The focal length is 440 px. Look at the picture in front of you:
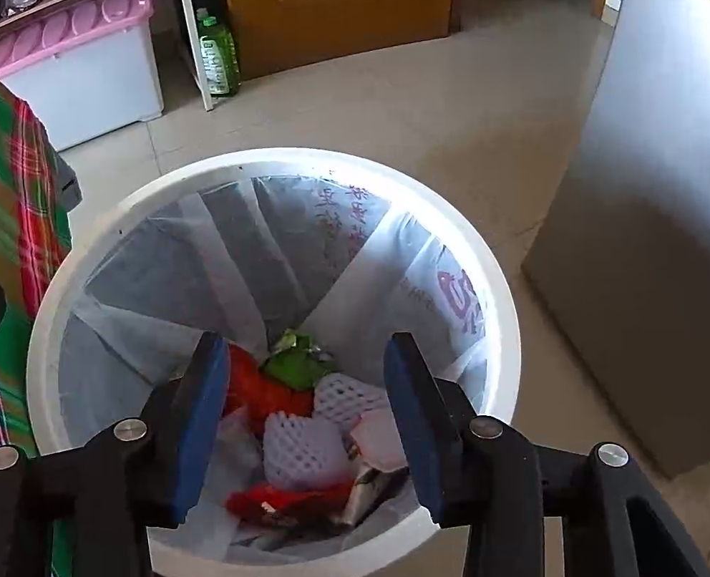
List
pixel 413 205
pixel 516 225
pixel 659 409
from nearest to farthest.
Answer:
pixel 413 205 → pixel 659 409 → pixel 516 225

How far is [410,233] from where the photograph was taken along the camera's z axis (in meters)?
0.25

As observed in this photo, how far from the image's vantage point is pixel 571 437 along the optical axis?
618mm

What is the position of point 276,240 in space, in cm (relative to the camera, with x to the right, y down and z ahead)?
(-5.4, -3.3, 30.1)

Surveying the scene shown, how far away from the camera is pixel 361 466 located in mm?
265

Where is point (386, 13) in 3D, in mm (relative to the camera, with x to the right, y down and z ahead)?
(121, -845, 1178)

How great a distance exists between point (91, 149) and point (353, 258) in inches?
39.85

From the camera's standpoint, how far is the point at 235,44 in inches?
41.06

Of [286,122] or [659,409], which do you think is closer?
[659,409]

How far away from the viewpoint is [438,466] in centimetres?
7.5

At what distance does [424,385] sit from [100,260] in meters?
0.21

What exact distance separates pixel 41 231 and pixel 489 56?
1.45m

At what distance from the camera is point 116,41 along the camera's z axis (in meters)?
0.79

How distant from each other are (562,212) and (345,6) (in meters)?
0.93

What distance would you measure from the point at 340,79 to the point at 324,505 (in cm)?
116.6

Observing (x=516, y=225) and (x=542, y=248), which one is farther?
(x=516, y=225)

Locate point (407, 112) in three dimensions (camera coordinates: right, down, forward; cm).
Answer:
(14.6, -45.4, 108.6)

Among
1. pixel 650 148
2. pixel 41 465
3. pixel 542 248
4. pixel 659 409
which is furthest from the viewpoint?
pixel 542 248

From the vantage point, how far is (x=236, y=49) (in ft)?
3.47

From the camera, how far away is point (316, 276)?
32.6 centimetres

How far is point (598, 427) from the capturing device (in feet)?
2.05

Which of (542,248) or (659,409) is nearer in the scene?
(659,409)

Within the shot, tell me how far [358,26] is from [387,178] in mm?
1175
